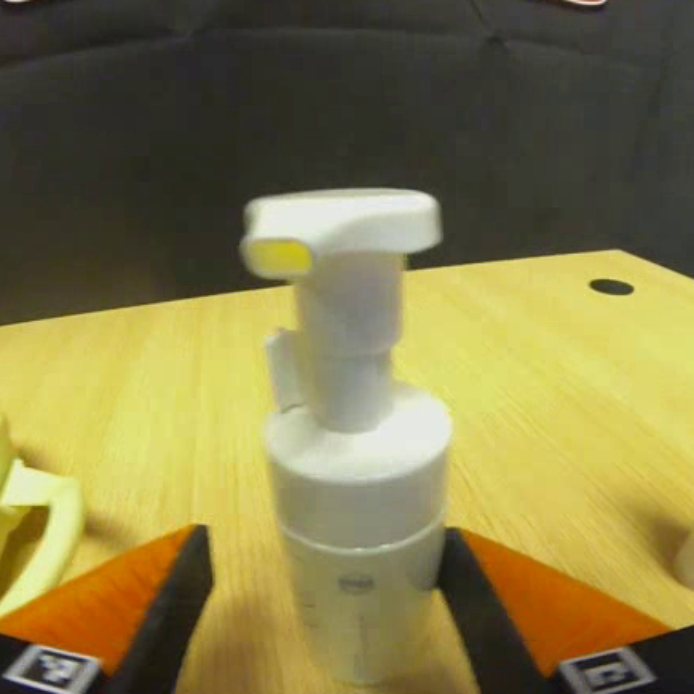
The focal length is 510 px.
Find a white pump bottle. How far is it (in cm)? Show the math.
Position in the image: (353, 428)
Edges: (265, 441), (451, 431)
Size in pixels = √((451 − 265)² + (441 − 431)²) = 186 px
Real size ≈ 4.0 cm
Depth = focal length × real size ÷ size in pixels = 510 × 4.0 ÷ 186 = 11.0 cm
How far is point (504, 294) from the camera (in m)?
0.51
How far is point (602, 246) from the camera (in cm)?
61.4
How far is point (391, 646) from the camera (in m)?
0.13
